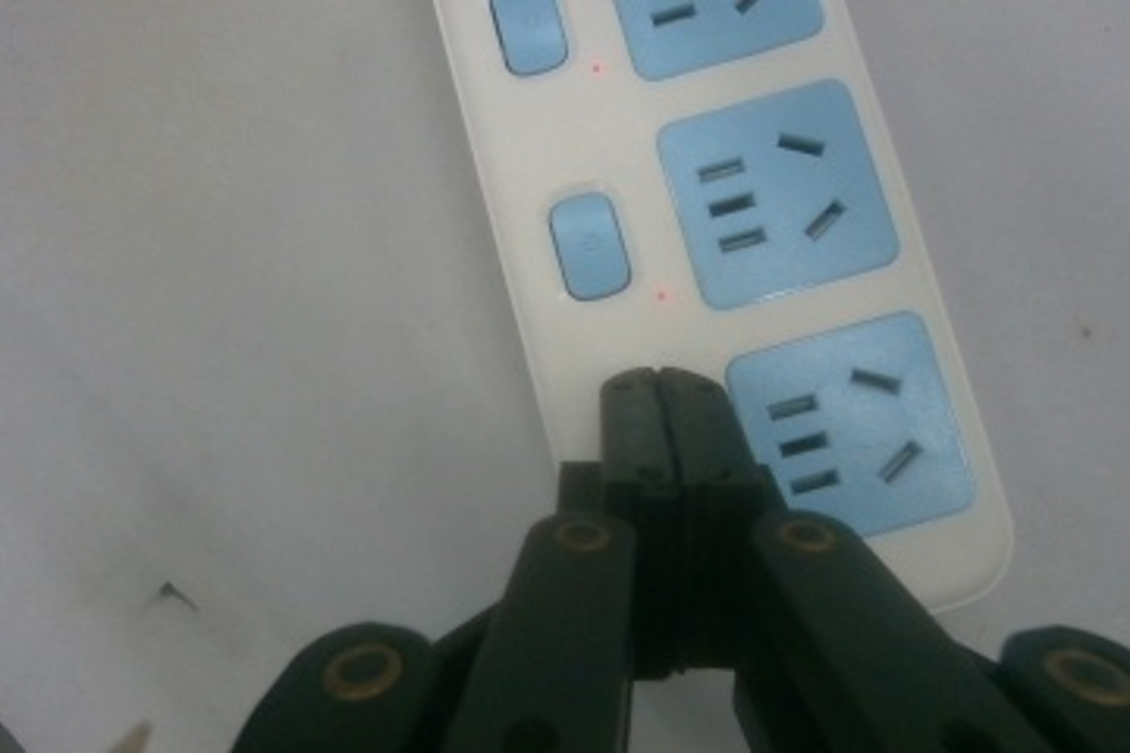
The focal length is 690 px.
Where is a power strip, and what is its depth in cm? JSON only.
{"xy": [780, 221], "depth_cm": 11.3}
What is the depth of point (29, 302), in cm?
14.9
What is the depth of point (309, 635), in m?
0.143
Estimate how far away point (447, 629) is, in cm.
14.1
